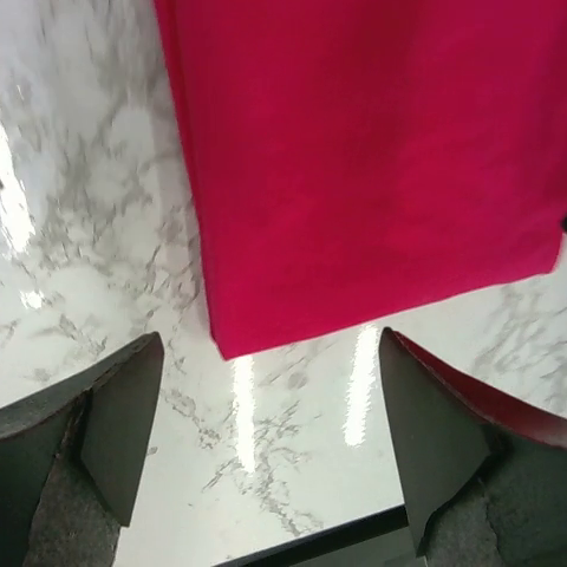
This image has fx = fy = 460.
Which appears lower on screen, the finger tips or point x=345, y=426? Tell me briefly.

In the picture, point x=345, y=426 appears lower than the finger tips.

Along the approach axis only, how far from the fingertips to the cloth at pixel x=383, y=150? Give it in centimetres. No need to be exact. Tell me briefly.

9 cm along the approach axis.

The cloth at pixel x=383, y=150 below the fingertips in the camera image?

No.

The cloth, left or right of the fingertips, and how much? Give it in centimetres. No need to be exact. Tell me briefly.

Just about 5 cm to the right.

